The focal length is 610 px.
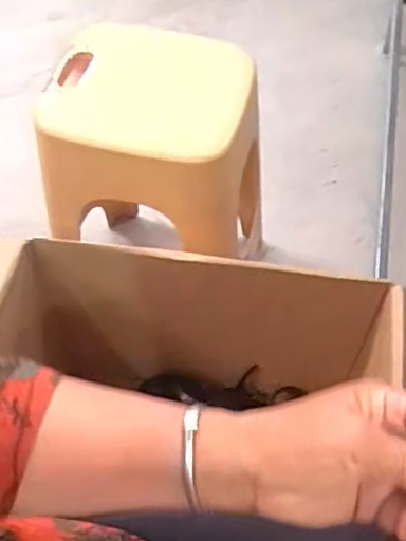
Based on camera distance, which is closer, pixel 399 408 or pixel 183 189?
pixel 399 408

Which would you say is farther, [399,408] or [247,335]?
[247,335]

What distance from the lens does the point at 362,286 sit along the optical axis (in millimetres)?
873

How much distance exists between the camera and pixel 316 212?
1555 mm

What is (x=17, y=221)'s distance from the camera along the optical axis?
1.48m

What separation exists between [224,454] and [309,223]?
1.29 m

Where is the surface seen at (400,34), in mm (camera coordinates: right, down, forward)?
(565, -649, 1827)

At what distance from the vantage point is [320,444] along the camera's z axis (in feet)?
0.90

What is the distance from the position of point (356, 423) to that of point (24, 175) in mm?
1356

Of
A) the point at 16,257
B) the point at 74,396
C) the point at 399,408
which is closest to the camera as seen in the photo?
the point at 399,408

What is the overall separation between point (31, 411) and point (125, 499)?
66 millimetres

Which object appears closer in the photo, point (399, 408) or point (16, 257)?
point (399, 408)

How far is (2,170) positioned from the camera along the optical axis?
1.51 m

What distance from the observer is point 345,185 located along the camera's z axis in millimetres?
1596

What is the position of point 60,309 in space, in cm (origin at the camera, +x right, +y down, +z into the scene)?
(-21.9, 6.8, 99.4)

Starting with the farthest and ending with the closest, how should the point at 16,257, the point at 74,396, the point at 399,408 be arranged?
the point at 16,257 → the point at 74,396 → the point at 399,408

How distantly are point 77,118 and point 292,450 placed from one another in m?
0.85

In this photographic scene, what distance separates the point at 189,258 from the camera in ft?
2.89

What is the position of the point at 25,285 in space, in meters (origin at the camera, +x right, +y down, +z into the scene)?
(-0.262, 0.032, 0.966)

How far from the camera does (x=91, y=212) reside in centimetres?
133.6

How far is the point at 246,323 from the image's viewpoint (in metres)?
0.95

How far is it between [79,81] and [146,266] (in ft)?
1.04

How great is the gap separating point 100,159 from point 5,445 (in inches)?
25.03
